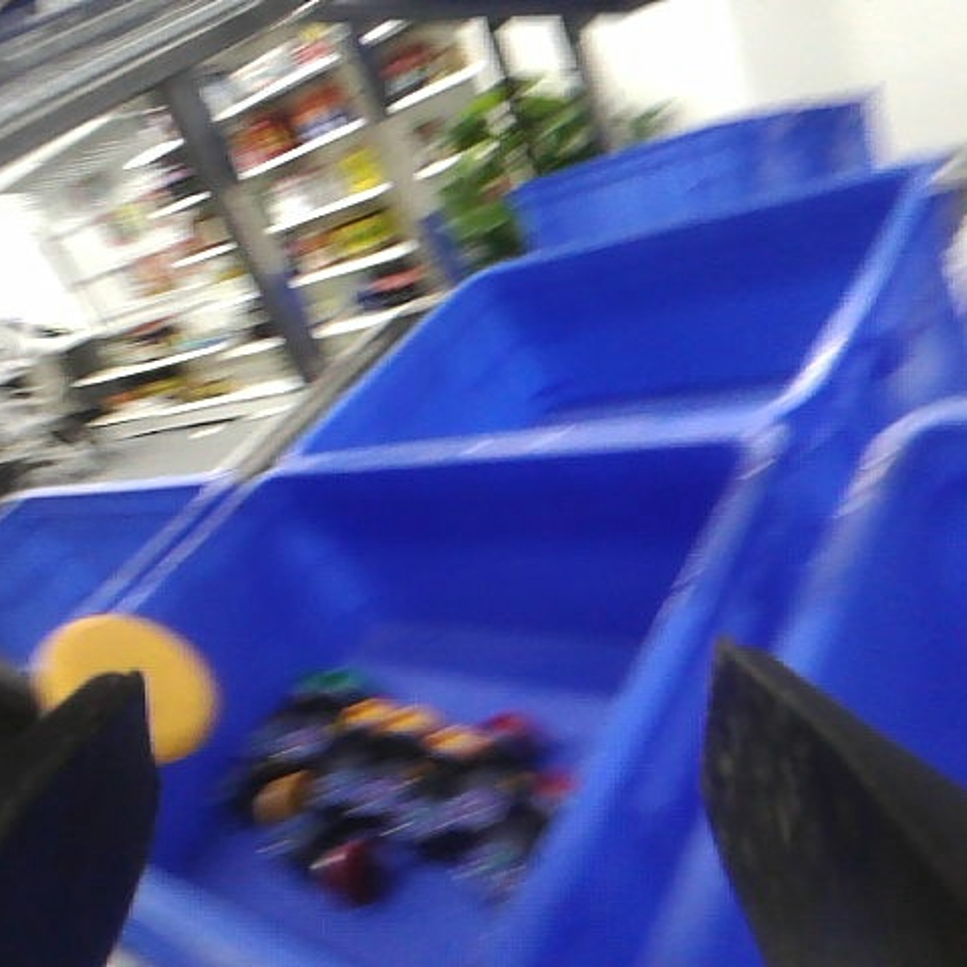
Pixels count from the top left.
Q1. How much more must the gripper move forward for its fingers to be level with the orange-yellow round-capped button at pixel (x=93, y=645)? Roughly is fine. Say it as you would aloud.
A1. nine centimetres

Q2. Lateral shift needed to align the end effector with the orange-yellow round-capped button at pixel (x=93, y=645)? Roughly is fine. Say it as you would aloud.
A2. left: seven centimetres

